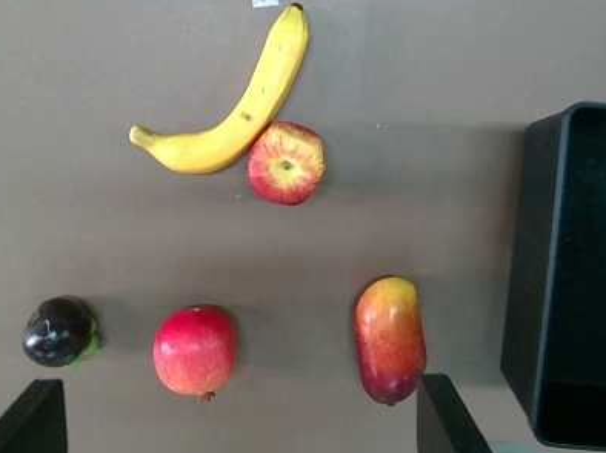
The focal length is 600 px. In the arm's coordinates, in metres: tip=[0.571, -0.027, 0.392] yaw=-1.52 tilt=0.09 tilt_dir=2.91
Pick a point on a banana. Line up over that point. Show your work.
Banana: at (237, 115)
Going straight down, the gripper lands at: (281, 167)
Gap right in the picture ≈ -0.039 m
Gap up in the picture ≈ 0.041 m
Picture right, in the arm's axes = (cos(yaw), sin(yaw)) = (cos(-1.52), sin(-1.52)) = (0.051, -0.999)
Picture up, in the arm's axes = (-sin(yaw), cos(yaw)) = (0.999, 0.051)
Move = gap right · picture right + gap up · picture up = -0.039 · (0.051, -0.999) + 0.041 · (0.999, 0.051) = (0.039, 0.041) m
New position = tip + move = (0.571, -0.027) + (0.039, 0.041) = (0.610, 0.014) m
Distance to move = √(0.039² + 0.041²) = 0.057 m
Lined up before moving (within 0.02 m)? 0.057 ≥ 0.02, so no
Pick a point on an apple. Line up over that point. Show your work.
Apple: at (285, 162)
Going straight down, the gripper lands at: (281, 167)
Gap right in the picture ≈ 0.003 m
Gap up in the picture ≈ 0.005 m
Picture right, in the arm's axes = (cos(yaw), sin(yaw)) = (cos(-1.52), sin(-1.52)) = (0.051, -0.999)
Picture up, in the arm's axes = (-sin(yaw), cos(yaw)) = (0.999, 0.051)
Move = gap right · picture right + gap up · picture up = 0.003 · (0.051, -0.999) + 0.005 · (0.999, 0.051) = (0.005, -0.003) m
New position = tip + move = (0.571, -0.027) + (0.005, -0.003) = (0.576, -0.030) m
Distance to move = √(0.005² + (-0.003)²) = 0.006 m
Lined up before moving (within 0.02 m)? 0.006 < 0.02, so yes
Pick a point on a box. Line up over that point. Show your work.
Box: at (525, 267)
Going straight down, the gripper lands at: (281, 167)
Gap right in the picture ≈ 0.209 m
Gap up in the picture ≈ -0.092 m
Picture right, in the arm's axes = (cos(yaw), sin(yaw)) = (cos(-1.52), sin(-1.52)) = (0.051, -0.999)
Picture up, in the arm's axes = (-sin(yaw), cos(yaw)) = (0.999, 0.051)
Move = gap right · picture right + gap up · picture up = 0.209 · (0.051, -0.999) + (-0.092) · (0.999, 0.051) = (-0.081, -0.213) m
New position = tip + move = (0.571, -0.027) + (-0.081, -0.213) = (0.490, -0.240) m
Distance to move = √((-0.081)² + (-0.213)²) = 0.228 m
Lined up before moving (within 0.02 m)? 0.228 ≥ 0.02, so no
